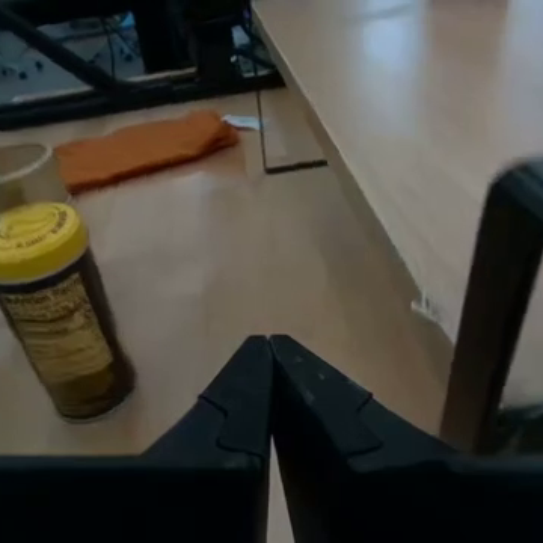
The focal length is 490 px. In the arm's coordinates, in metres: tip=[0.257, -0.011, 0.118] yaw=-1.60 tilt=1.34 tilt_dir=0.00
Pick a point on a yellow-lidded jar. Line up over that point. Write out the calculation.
Yellow-lidded jar: pixel (32, 254)
Going straight down, the gripper lands: below the picture
Gap right in the picture ~ -0.094 m
Gap up in the picture ~ 0.093 m
Picture right, in the arm's axes = (cos(yaw), sin(yaw)) = (cos(-1.60), sin(-1.60)) = (-0.029, -1.000)
Picture up, in the arm's axes = (-sin(yaw), cos(yaw)) = (1.000, -0.029)
Move = gap right * picture right + gap up * picture up = -0.094 * (-0.029, -1.000) + 0.093 * (1.000, -0.029) = (0.096, 0.091) m
Target = tip + move = (0.257, -0.011) + (0.096, 0.091) = (0.353, 0.080) m
Length of the move = sqrt(0.096**2 + 0.091**2) = 0.132 m
Lined up to begin with (within 0.02 m)? 0.132 >= 0.02, so no
